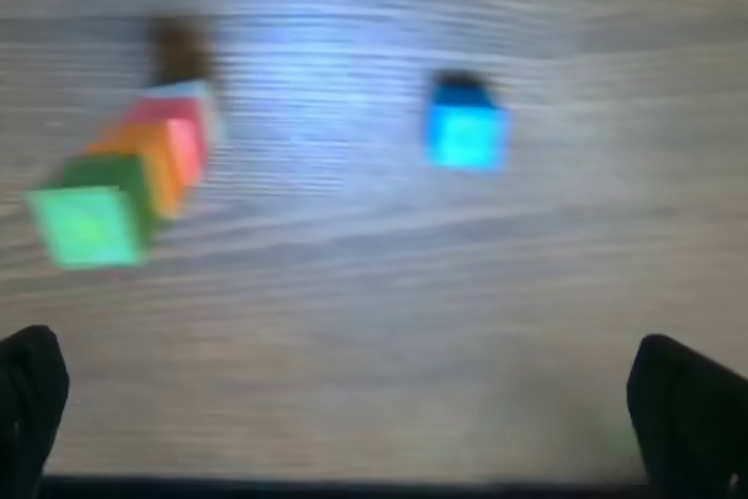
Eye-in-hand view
Question: How far apart sideways are the gripper tips and the blue cube at (463, 130), and in what direction, in mm? Positive means right.
Answer: +45

Question: Teleop check — nudging the hand 60 millimetres forward, would it still be short of the blue cube at (463, 130)? Answer yes or no.
Answer: yes

